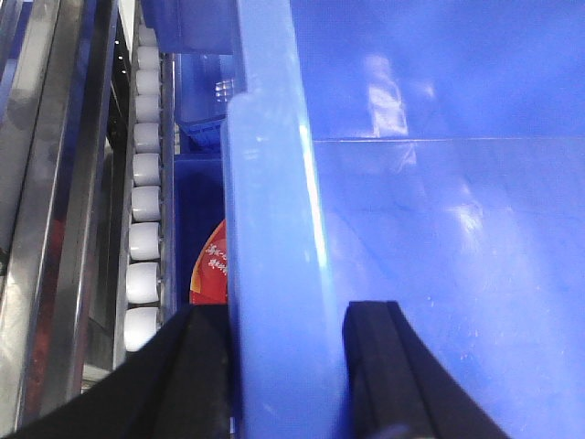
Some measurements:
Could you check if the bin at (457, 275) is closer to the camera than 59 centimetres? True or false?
True.
